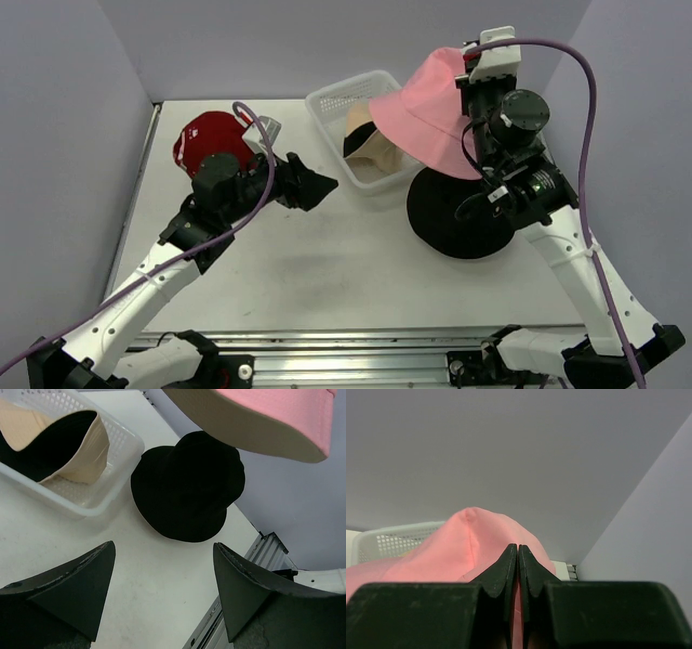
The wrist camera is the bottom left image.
<question>Guess how far the point at (215, 586) is from the lens. (in meters) Roughly is fine.</question>
<answer>Approximately 0.55m.</answer>
<question>Find the real distance, not the image one, between the point at (179, 416) and the white basket seen at (116, 459). (in meters) Roughly is fine.</question>
<answer>Approximately 0.40m.</answer>
<question>what depth is the black hat seen at (187, 486) at
(in meters) Roughly is fine.</question>
<answer>Approximately 0.39m.</answer>
